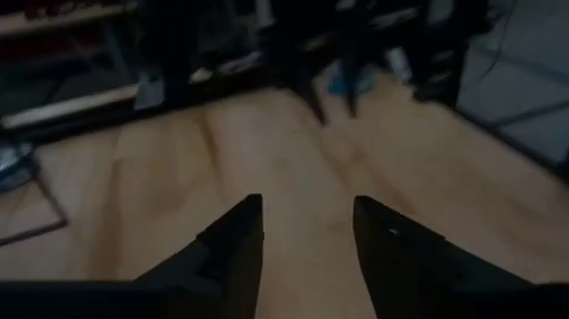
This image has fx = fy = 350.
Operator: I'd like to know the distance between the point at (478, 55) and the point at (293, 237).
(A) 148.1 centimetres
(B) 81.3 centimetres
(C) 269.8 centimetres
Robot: (C) 269.8 centimetres
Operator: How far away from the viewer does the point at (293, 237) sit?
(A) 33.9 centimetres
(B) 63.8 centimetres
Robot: (A) 33.9 centimetres
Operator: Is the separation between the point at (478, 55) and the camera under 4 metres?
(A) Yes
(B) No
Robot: (A) Yes
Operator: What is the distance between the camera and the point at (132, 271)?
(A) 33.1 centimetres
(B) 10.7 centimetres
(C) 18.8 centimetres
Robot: (A) 33.1 centimetres
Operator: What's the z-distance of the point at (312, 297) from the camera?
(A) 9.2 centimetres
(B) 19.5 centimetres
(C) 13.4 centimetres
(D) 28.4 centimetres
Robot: (D) 28.4 centimetres
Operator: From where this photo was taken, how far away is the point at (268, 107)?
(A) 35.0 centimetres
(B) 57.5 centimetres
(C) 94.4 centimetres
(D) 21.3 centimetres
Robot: (B) 57.5 centimetres
